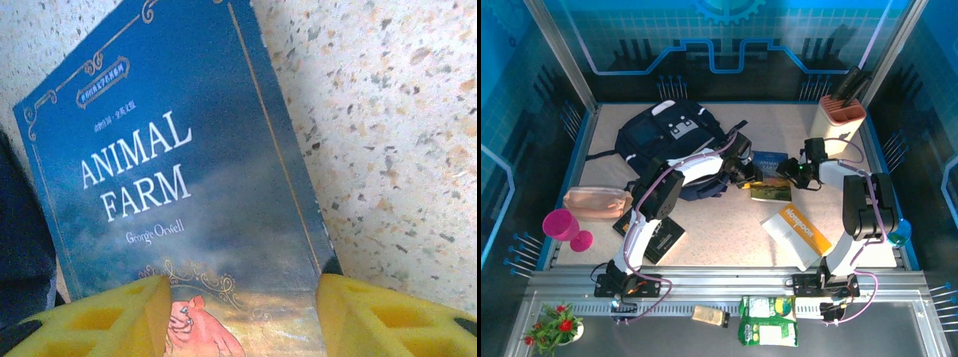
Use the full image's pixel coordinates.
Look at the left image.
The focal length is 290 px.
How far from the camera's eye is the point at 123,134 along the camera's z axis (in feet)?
0.409

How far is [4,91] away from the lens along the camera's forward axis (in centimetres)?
21.3

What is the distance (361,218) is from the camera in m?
0.090

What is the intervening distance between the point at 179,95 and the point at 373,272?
9.0cm

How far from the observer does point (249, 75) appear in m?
0.092

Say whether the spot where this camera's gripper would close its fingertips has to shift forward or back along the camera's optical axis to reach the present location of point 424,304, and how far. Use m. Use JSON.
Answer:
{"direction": "back", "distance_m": 0.025}

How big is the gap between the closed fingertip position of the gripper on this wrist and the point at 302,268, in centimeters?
2.0

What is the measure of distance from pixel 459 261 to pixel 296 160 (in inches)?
2.05

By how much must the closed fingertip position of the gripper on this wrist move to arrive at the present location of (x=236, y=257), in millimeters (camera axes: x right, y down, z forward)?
(-2, -7, 13)

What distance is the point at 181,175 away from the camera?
11.2 cm

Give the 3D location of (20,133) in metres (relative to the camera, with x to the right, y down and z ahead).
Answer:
(-0.131, -0.029, 0.172)

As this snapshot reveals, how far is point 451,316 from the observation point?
63 mm

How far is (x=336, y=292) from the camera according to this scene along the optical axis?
7.7 centimetres

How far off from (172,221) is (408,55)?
0.317ft

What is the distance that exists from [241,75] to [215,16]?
2.2 centimetres

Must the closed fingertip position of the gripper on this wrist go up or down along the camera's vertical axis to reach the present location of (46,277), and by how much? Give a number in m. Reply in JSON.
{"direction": "down", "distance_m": 0.035}

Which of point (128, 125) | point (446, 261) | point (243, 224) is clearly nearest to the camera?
point (446, 261)

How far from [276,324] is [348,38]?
9.5 cm

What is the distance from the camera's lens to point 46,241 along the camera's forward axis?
0.210m

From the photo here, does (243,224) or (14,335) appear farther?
(243,224)

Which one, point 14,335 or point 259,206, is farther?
point 259,206

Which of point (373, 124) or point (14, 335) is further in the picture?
point (373, 124)

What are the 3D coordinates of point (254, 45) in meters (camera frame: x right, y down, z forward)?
(0.005, -0.042, 0.090)

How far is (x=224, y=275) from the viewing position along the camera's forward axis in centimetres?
11.1

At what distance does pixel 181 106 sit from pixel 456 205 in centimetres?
9.1

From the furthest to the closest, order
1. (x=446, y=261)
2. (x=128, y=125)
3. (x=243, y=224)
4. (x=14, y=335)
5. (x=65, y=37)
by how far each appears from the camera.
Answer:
(x=65, y=37) > (x=128, y=125) > (x=243, y=224) > (x=446, y=261) > (x=14, y=335)

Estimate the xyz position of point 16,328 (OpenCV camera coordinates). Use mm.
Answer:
(-47, 31, 61)
